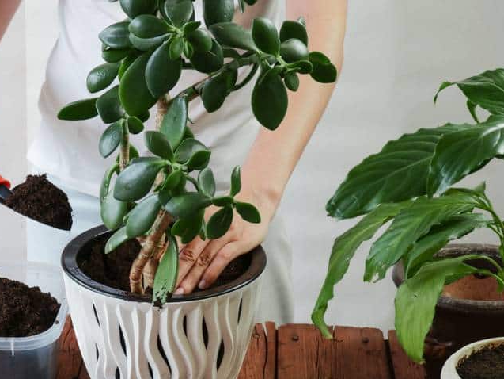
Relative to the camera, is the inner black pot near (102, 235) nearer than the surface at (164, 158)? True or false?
false
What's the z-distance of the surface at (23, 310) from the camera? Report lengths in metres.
That's 1.58 m.
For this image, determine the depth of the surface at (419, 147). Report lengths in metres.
Approximately 1.40 m.
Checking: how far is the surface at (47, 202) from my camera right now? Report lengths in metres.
Roughly 1.54 m.
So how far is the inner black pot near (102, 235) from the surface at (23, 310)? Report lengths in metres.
roughly 0.12 m
